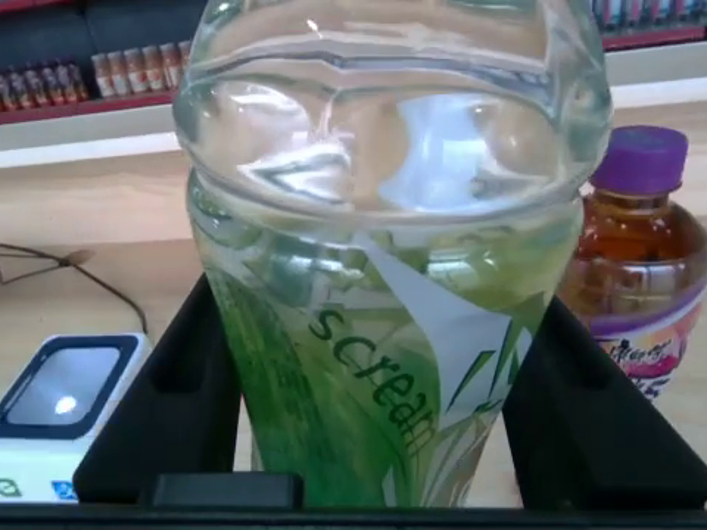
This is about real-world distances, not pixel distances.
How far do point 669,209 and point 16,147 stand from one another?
585 millimetres

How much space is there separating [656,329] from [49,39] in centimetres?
246.8

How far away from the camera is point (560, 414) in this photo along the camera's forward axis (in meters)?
0.080

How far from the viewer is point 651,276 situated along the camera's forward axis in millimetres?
187

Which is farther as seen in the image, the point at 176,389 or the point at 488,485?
the point at 488,485

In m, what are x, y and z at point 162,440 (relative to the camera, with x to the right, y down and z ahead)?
(-0.029, 0.027, 0.072)

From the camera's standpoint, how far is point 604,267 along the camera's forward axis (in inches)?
7.60

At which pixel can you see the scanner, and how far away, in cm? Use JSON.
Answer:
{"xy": [52, 404], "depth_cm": 32.9}

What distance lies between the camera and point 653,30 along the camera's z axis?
1534 mm

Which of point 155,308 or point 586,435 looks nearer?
point 586,435

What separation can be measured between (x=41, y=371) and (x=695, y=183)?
62.0 cm

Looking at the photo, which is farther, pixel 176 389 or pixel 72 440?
pixel 72 440

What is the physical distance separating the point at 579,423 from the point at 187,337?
7.0cm

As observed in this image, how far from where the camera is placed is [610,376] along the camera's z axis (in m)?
0.086

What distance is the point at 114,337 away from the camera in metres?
0.372

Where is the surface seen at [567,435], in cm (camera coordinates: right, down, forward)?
(3.3, 2.6, 7.7)

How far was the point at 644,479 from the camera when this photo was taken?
0.068 m

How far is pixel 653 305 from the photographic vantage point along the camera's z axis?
189mm
